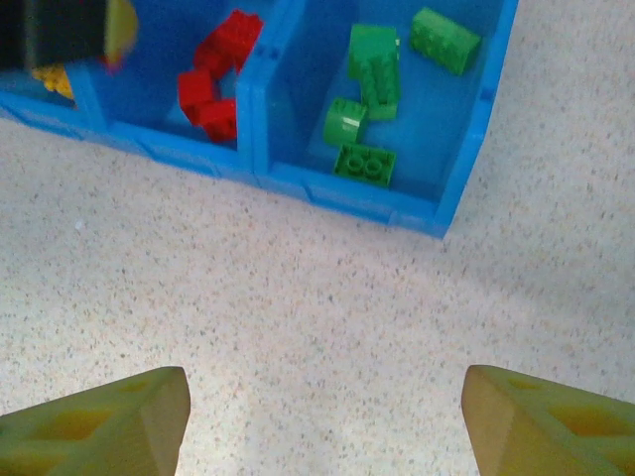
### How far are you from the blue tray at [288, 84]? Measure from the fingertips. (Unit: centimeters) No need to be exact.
25 centimeters

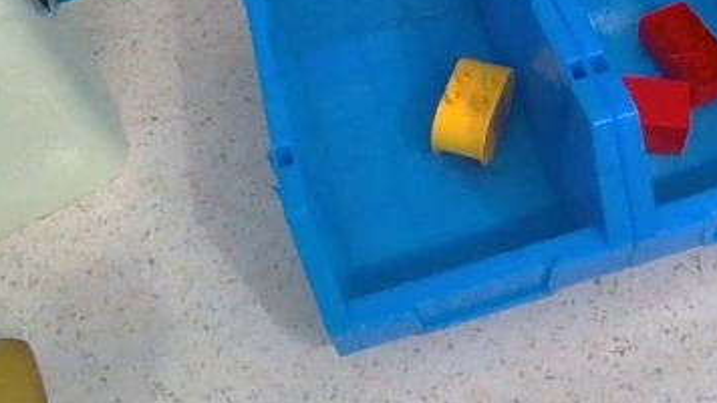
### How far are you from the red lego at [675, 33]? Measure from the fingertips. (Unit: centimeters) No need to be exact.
43 centimeters

